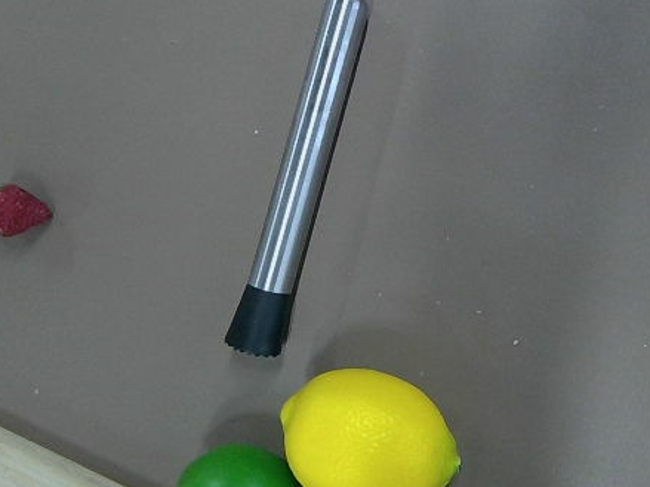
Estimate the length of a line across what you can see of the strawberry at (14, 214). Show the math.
True span ≈ 2.8 cm
Opposite edges: (4, 235), (26, 193)
Apparent span = √((26 − 4)² + (235 − 193)²) = 47 px
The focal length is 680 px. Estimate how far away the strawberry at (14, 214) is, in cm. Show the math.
Depth = focal length × true span ÷ apparent span = 680 × 2.8 ÷ 47 = 40.5 cm
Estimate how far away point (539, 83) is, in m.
0.367
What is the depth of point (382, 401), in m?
0.330
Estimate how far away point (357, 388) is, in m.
0.335
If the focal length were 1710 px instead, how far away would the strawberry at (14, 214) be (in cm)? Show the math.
Depth = focal length × true span ÷ apparent span = 1710 × 2.8 ÷ 47 = 101.9 cm
